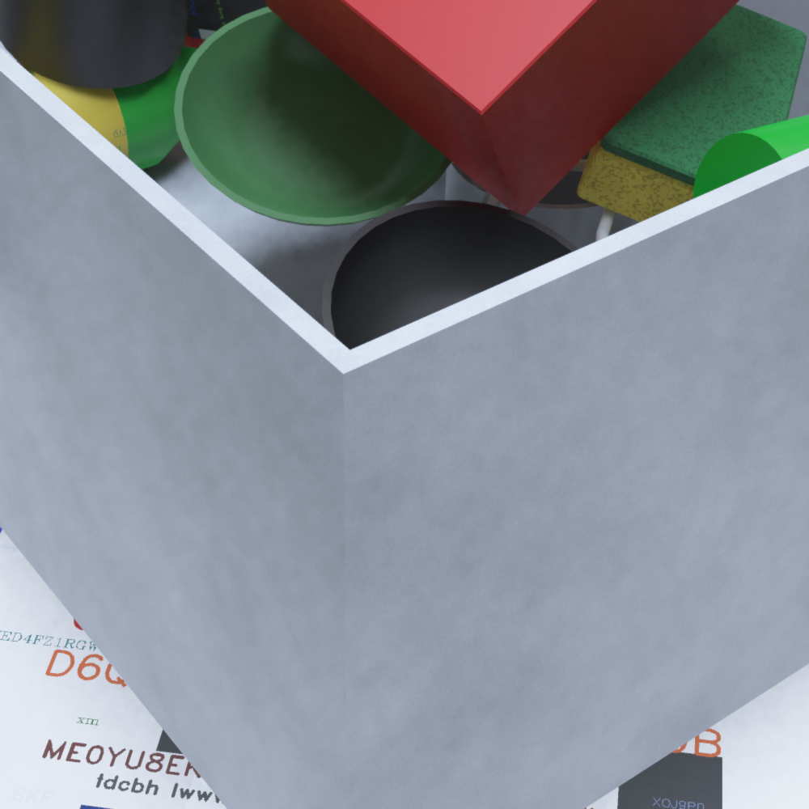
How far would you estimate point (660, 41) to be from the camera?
1.984 feet

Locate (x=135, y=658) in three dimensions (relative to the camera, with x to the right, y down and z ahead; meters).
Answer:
(-0.088, 0.083, 0.556)

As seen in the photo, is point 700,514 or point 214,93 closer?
point 700,514

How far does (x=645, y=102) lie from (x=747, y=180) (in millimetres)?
230

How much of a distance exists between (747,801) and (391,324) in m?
0.20

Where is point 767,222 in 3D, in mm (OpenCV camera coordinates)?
(90, -45, 423)

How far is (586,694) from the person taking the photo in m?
0.50

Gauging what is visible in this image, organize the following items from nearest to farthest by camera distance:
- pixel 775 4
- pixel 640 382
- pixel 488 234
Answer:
pixel 640 382 < pixel 488 234 < pixel 775 4

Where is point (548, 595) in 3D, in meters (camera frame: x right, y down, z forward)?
(0.039, 0.051, 0.455)

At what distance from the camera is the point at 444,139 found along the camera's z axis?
615 millimetres

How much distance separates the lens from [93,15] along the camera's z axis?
0.73 metres

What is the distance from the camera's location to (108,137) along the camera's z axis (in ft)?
2.52

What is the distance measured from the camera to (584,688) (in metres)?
0.50

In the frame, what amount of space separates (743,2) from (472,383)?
449 millimetres

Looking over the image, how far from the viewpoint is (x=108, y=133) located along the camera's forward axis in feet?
2.52

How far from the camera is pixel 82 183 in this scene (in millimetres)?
434

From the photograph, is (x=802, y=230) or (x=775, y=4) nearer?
(x=802, y=230)

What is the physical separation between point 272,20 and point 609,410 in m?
0.32

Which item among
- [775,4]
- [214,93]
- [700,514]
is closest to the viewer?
[700,514]

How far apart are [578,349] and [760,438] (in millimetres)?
100

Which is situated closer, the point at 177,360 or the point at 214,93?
the point at 177,360

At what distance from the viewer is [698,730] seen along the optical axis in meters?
0.56

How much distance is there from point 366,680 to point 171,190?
1.413ft
